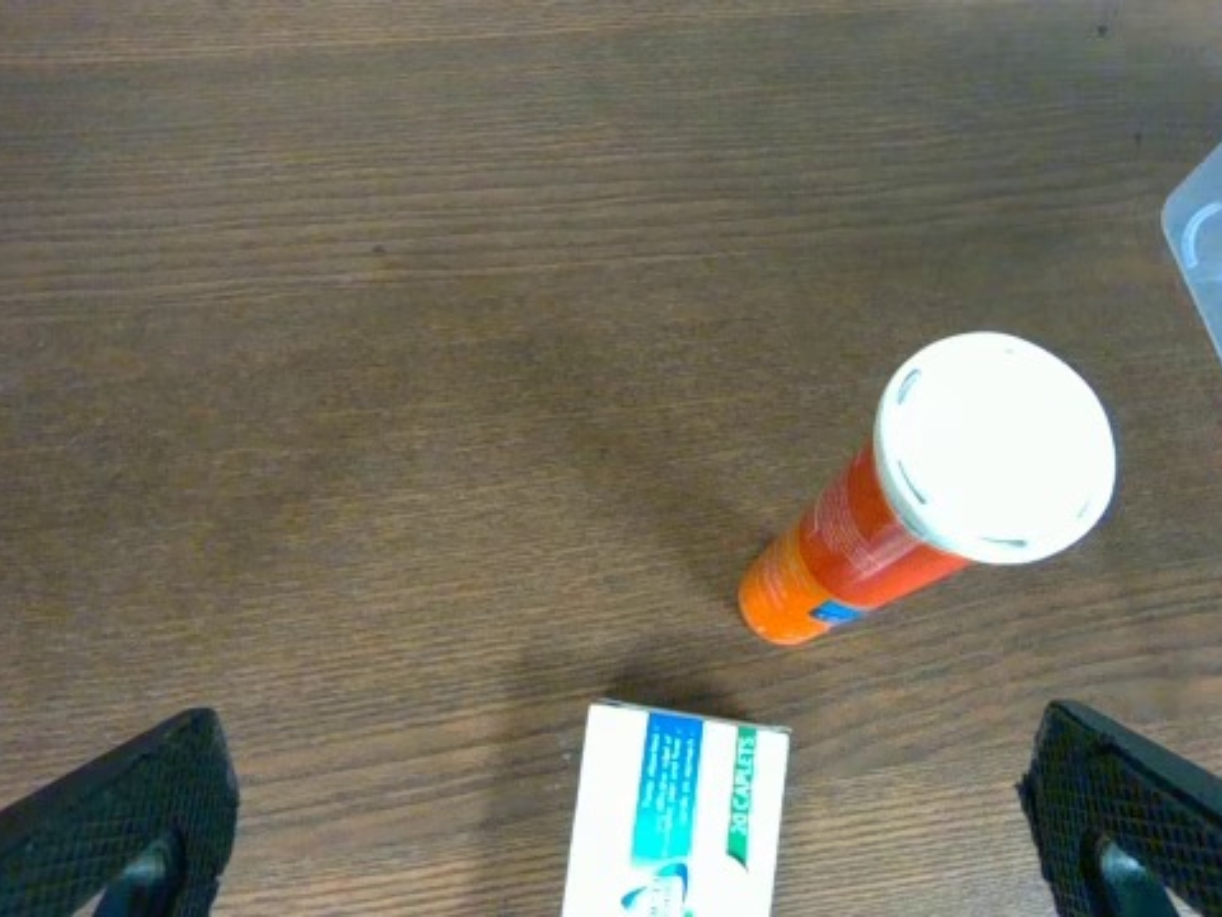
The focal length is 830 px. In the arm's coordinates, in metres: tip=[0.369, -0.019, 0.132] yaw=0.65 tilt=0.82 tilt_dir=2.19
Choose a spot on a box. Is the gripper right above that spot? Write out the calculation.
Box: pixel (678, 811)
Where the gripper would land: (618, 763)
Gap right in the picture ~ 0.014 m
Gap up in the picture ~ -0.011 m
Picture right, in the arm's axes = (cos(yaw), sin(yaw)) = (cos(0.65), sin(0.65)) = (0.796, 0.605)
Picture up, in the arm's axes = (-sin(yaw), cos(yaw)) = (-0.605, 0.796)
Move = gap right * picture right + gap up * picture up = 0.014 * (0.796, 0.605) + (-0.011) * (-0.605, 0.796) = (0.018, 0.000) m
Goal = tip + move = (0.369, -0.019) + (0.018, 0.000) = (0.387, -0.019) m
Distance to move = sqrt(0.018**2 + 0.000**2) = 0.018 m
Lined up (within 0.02 m)? 0.018 < 0.02, so yes
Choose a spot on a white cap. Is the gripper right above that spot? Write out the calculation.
White cap: pixel (996, 454)
Where the gripper would land: (618, 763)
Gap right in the picture ~ 0.051 m
Gap up in the picture ~ 0.040 m
Picture right, in the arm's axes = (cos(yaw), sin(yaw)) = (cos(0.65), sin(0.65)) = (0.796, 0.605)
Picture up, in the arm's axes = (-sin(yaw), cos(yaw)) = (-0.605, 0.796)
Move = gap right * picture right + gap up * picture up = 0.051 * (0.796, 0.605) + 0.040 * (-0.605, 0.796) = (0.016, 0.063) m
Goal = tip + move = (0.369, -0.019) + (0.016, 0.063) = (0.385, 0.044) m
Distance to move = sqrt(0.016**2 + 0.063**2) = 0.065 m
Lined up (within 0.02 m)? 0.065 >= 0.02, so no
